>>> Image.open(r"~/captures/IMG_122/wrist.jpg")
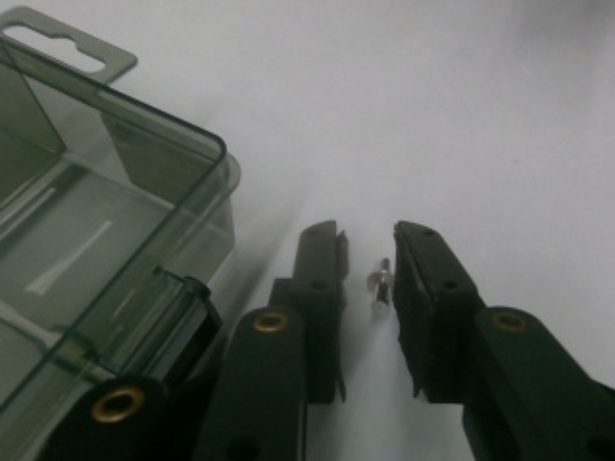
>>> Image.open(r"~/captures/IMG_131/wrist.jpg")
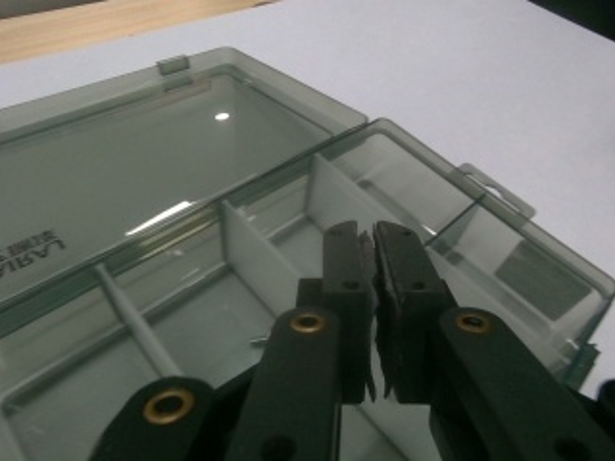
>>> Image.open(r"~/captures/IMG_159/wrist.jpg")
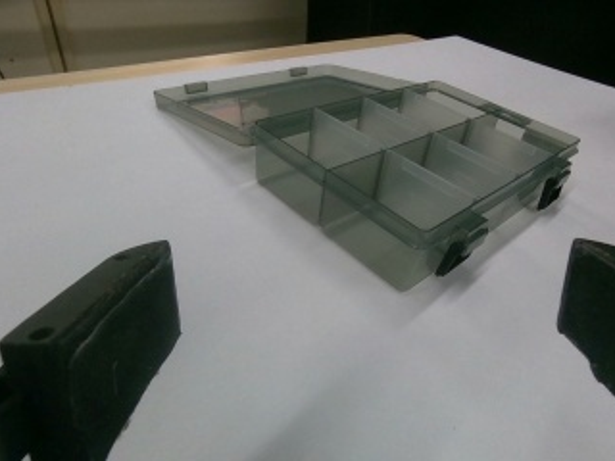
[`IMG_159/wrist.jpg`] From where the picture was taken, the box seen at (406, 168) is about 234 mm away.
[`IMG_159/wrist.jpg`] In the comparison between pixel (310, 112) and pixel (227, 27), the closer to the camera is pixel (310, 112).
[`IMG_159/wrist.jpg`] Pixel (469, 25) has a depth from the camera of 1005 mm.
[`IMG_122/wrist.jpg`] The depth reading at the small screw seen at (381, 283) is 117 mm.
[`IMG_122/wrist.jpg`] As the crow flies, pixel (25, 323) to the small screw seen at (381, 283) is 93 mm.
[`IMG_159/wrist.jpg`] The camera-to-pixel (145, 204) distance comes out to 246 mm.
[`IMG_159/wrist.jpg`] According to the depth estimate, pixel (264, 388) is 164 mm from the camera.
